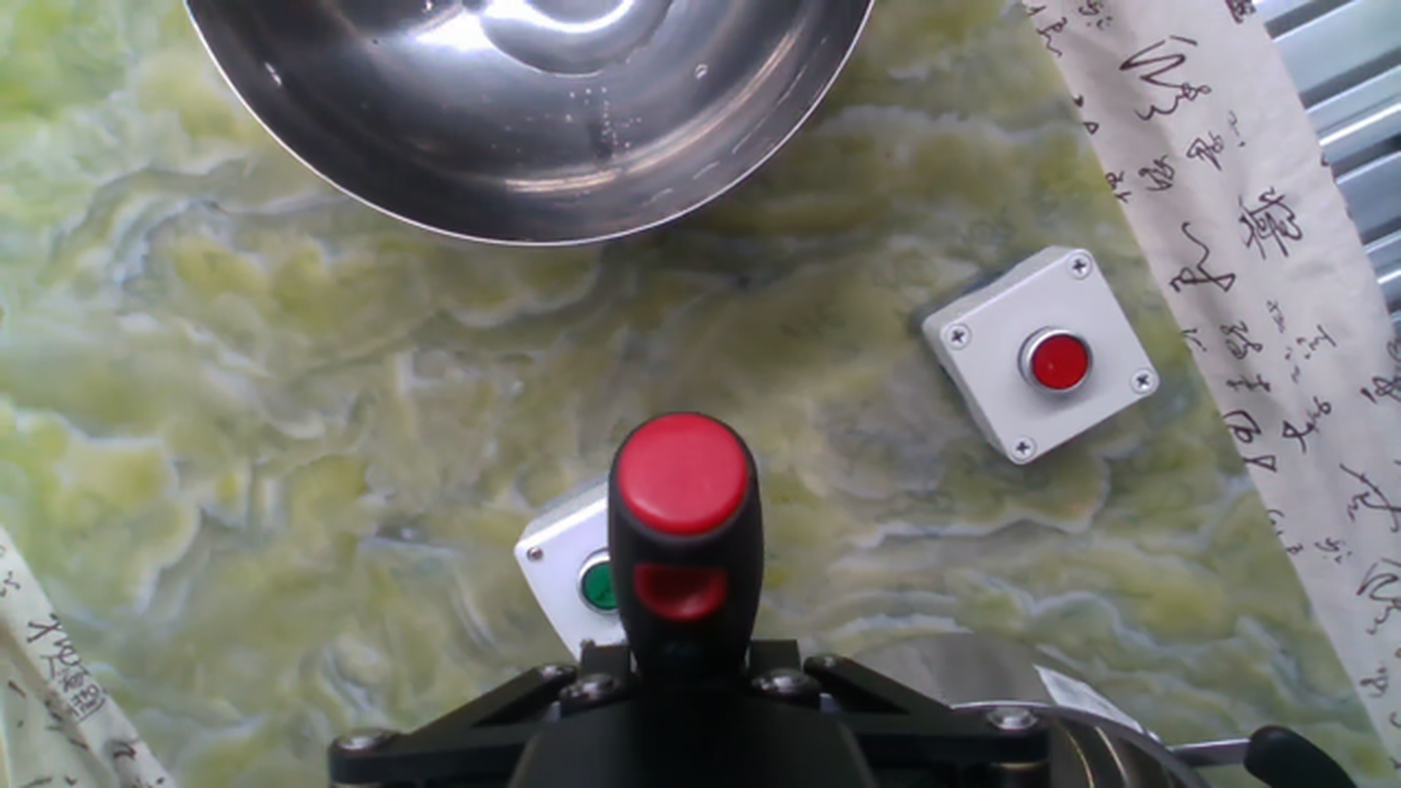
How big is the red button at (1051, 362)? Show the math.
Real span ≈ 2.5 cm
Edge pixels: (1029, 362), (1089, 362)
Span in pixels = 1089 − 1029 = 60 px
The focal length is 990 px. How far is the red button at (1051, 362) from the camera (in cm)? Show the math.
Distance from the camera = focal length × real span / span in pixels = 990 × 2.5 / 60 = 41.2 cm
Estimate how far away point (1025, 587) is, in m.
0.54
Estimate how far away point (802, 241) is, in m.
0.52
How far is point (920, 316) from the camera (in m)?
0.52
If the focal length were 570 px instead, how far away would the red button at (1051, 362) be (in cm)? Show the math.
Distance from the camera = focal length × real span / span in pixels = 570 × 2.5 / 60 = 23.8 cm
